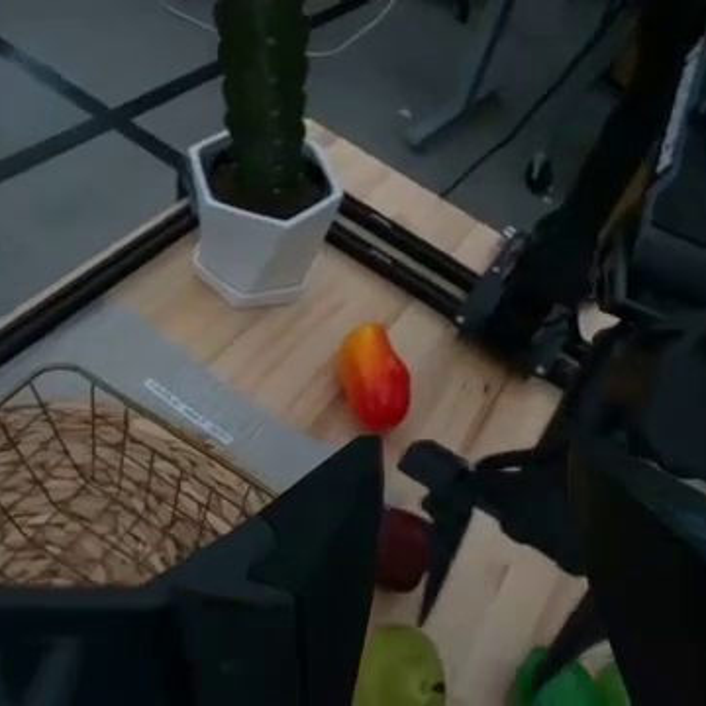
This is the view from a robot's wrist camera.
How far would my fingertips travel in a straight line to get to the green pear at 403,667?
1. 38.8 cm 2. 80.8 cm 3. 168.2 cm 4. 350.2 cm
1
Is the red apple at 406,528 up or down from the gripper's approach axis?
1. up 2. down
2
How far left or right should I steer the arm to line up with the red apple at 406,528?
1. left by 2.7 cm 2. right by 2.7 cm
1
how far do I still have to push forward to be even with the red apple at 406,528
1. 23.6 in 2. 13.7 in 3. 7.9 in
2
